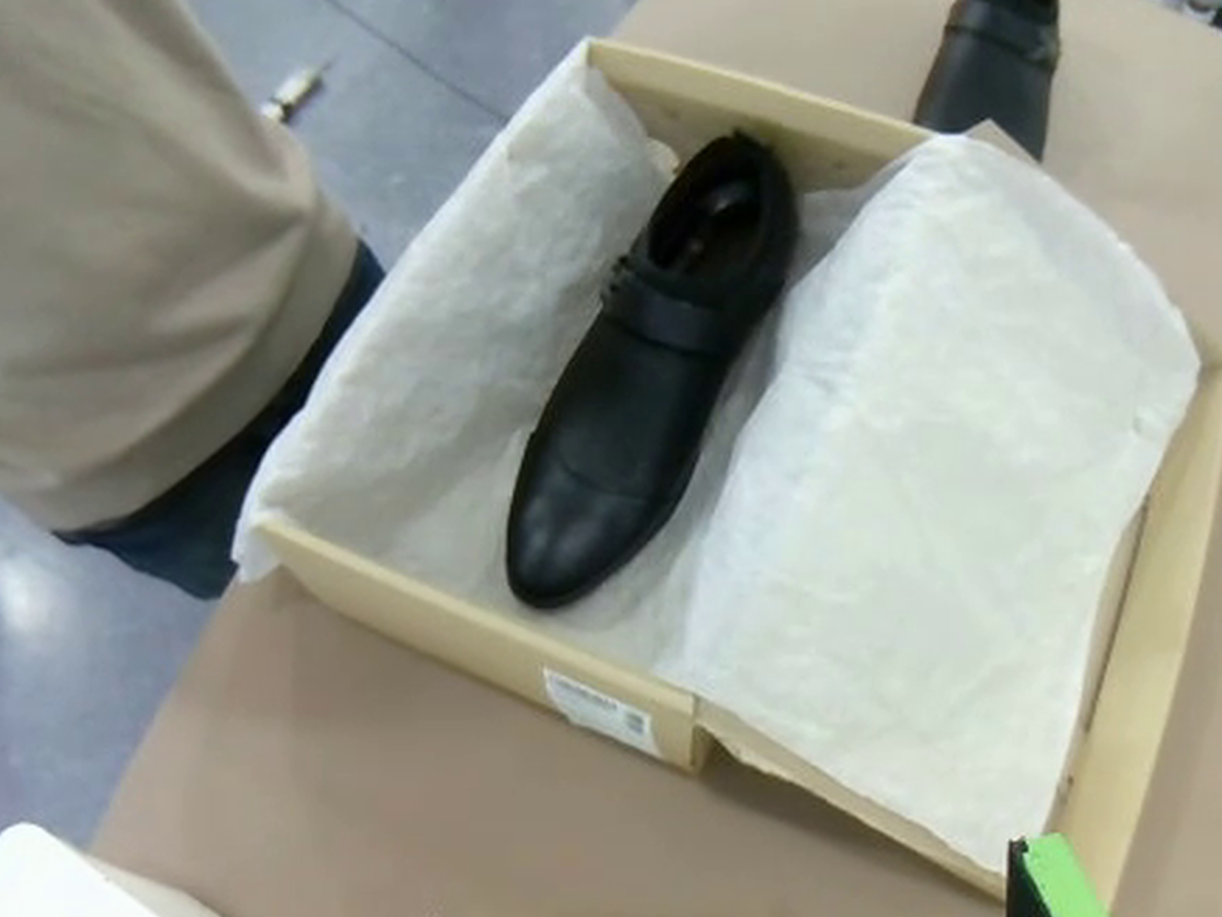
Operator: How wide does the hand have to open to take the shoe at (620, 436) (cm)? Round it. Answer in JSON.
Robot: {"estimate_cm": 8}
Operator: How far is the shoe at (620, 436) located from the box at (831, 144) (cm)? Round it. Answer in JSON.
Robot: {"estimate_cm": 20}
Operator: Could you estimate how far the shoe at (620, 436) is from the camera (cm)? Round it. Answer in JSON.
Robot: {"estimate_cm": 50}
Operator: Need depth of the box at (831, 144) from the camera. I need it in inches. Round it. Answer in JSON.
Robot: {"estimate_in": 21}
